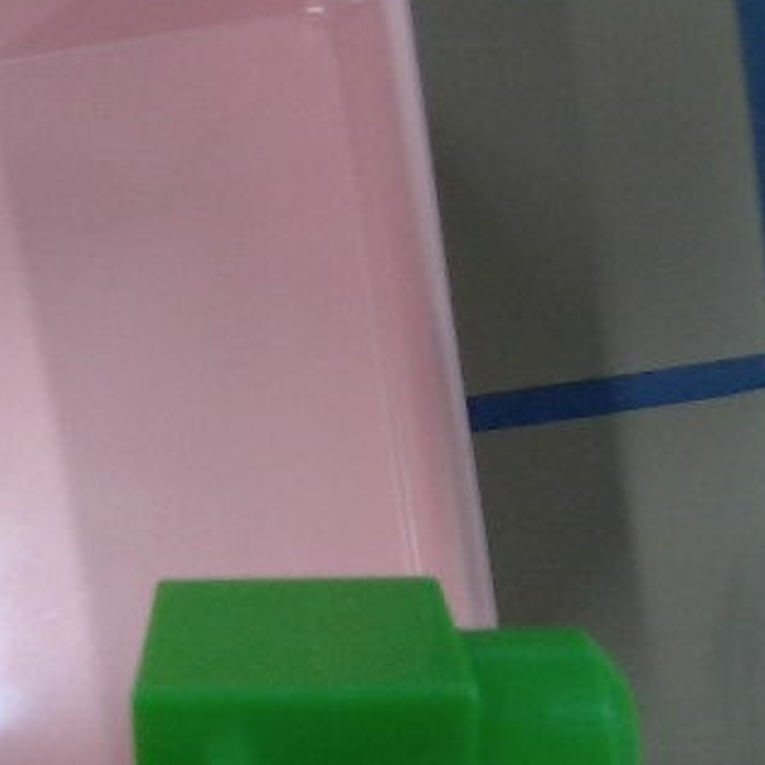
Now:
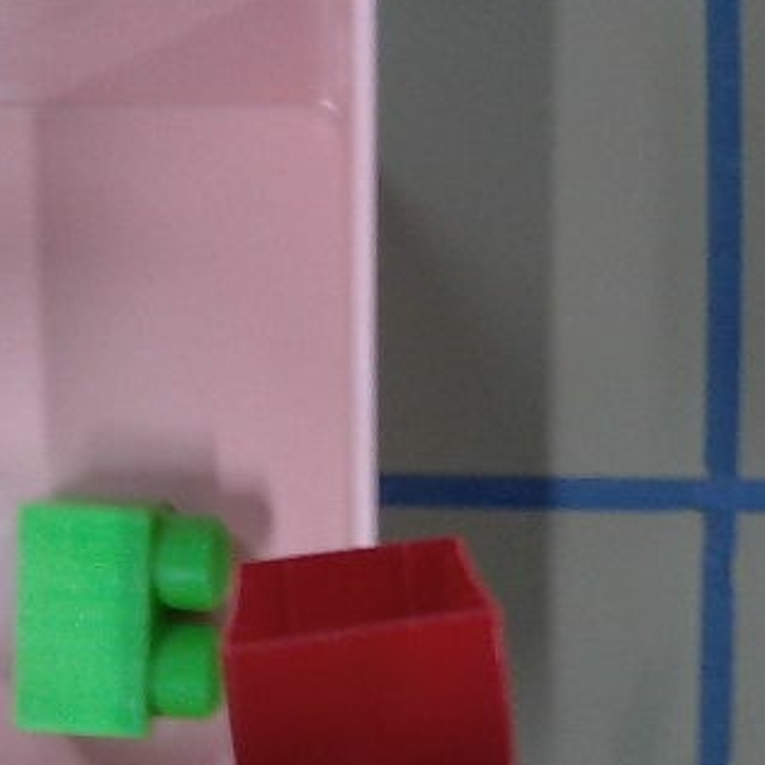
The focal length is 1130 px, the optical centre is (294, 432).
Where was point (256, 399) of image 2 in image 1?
[279, 341]
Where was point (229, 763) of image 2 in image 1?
hidden
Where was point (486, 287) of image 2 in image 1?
[514, 179]
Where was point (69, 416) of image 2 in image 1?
[75, 391]
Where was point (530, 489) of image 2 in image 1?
[592, 393]
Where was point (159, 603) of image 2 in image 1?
hidden
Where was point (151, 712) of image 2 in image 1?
hidden
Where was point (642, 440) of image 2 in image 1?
[705, 321]
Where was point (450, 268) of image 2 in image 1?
[471, 163]
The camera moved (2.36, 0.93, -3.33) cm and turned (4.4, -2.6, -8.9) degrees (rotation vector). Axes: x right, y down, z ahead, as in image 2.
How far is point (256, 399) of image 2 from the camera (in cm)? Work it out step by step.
In image 1: (279, 341)
Lens distortion: small
With the camera's turn undone = (279, 341) rotated by (-4.4, 2.6, 8.9) degrees = (338, 430)
Disparity in x = 338 - 256 = 82 px
Pixels from centre = 338 - 294 = 44 px
Depth = (focal length * move right - pixels from centre * move ahead) / disparity = (1130 * 2.36 - 44 * (-3.33)) / 82 = (2666.8 - (-146.52)) / 82 = 2813.32 / 82 = 34.3 cm
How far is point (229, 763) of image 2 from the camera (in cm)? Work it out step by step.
In image 1: hidden, so can't triangulate
Depth by eye ~ 34.6 cm
